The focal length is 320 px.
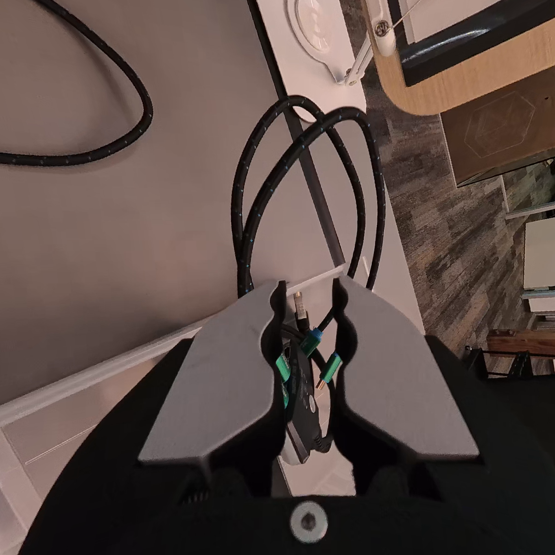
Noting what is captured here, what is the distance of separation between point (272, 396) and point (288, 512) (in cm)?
2.8

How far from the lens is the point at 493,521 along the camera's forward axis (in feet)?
0.15

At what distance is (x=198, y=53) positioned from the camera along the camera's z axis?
0.33 metres

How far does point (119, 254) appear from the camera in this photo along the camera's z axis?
10.62 inches

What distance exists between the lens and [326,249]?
0.41 meters

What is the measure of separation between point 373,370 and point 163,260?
0.24 metres

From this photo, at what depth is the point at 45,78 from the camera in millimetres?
257

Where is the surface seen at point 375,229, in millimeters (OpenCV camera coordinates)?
(156, -72, 482)

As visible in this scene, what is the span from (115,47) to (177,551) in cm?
34.8

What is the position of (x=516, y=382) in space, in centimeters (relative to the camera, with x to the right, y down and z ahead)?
(50.8, 22.4, 59.6)

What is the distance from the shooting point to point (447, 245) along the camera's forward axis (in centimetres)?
225.1

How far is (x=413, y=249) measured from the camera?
1.94m

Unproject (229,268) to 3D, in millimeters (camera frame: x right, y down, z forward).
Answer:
(-44, -7, 326)

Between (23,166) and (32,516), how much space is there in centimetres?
22.0

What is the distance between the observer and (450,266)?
2.25m

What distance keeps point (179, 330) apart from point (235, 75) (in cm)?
26.9

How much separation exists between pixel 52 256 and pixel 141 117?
13.7 cm

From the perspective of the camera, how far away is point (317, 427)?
0.798 ft
